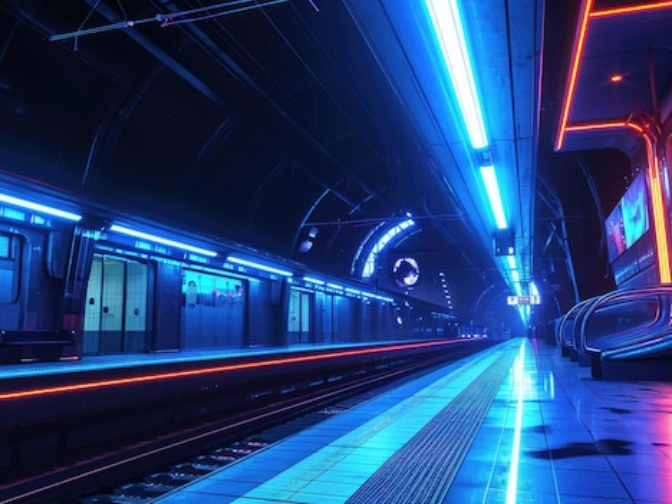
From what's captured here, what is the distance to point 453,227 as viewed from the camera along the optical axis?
29074 mm

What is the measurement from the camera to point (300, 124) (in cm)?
1637

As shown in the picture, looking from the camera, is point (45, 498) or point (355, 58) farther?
point (355, 58)

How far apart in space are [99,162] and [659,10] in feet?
39.3

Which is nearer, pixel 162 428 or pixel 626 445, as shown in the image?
pixel 626 445

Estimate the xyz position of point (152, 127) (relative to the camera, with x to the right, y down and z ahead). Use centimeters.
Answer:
(-511, -349, 1490)

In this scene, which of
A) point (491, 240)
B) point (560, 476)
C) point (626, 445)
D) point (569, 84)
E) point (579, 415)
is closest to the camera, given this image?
point (560, 476)

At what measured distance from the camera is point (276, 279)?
22182mm

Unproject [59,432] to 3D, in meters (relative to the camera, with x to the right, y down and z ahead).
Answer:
(-3.29, 2.15, 6.30)

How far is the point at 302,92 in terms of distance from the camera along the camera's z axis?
17.2m

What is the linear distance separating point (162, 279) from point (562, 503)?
13.6 m

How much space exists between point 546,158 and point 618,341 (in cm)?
854

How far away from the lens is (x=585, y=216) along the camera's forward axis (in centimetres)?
2381

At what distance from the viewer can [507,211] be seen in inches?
602

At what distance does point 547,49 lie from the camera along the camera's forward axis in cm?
1299

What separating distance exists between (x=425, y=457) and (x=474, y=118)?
525 cm

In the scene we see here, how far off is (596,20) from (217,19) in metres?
7.48

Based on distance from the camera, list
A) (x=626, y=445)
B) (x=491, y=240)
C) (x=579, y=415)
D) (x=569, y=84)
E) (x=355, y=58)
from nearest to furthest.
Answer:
(x=626, y=445)
(x=579, y=415)
(x=569, y=84)
(x=355, y=58)
(x=491, y=240)

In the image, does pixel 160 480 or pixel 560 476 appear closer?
pixel 560 476

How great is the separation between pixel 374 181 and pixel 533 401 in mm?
19135

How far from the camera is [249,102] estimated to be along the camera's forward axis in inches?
636

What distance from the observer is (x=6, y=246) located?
36.8ft

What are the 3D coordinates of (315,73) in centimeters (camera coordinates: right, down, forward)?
(-56, -468, 1426)
